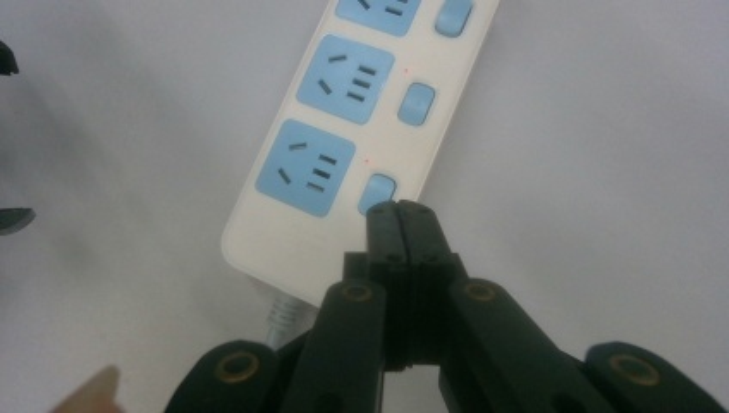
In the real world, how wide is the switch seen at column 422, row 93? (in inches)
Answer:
0.5 inches
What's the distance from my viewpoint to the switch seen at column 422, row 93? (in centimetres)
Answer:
15.6 centimetres
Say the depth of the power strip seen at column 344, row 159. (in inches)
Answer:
6.1 inches
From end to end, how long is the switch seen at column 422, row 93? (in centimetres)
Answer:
1.8 centimetres
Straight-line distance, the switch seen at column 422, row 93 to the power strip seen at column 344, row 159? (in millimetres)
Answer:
42 millimetres
